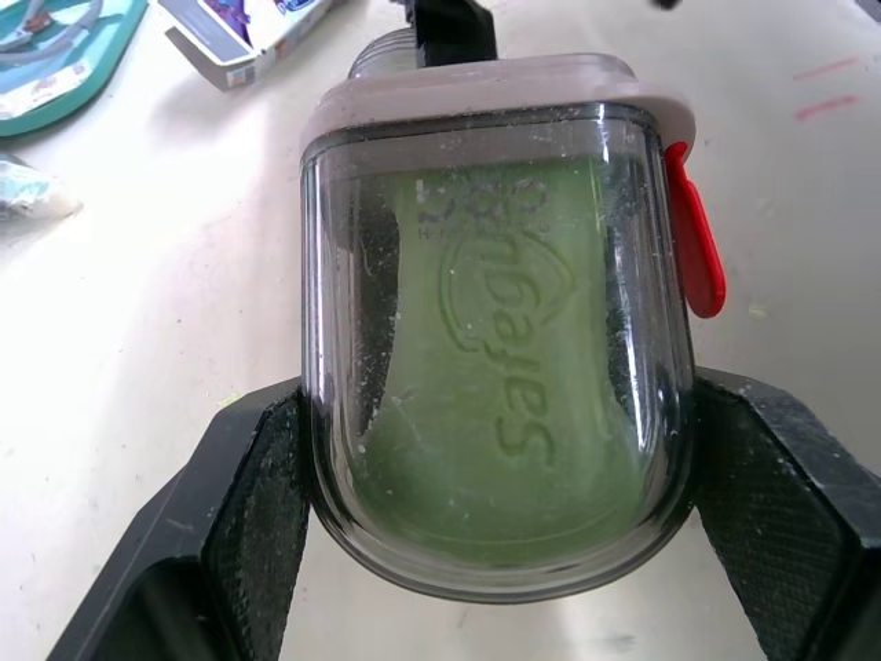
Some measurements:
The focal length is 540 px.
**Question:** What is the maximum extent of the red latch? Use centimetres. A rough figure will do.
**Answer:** around 3 cm

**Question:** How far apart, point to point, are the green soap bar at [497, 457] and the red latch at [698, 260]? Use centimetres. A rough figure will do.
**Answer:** around 5 cm

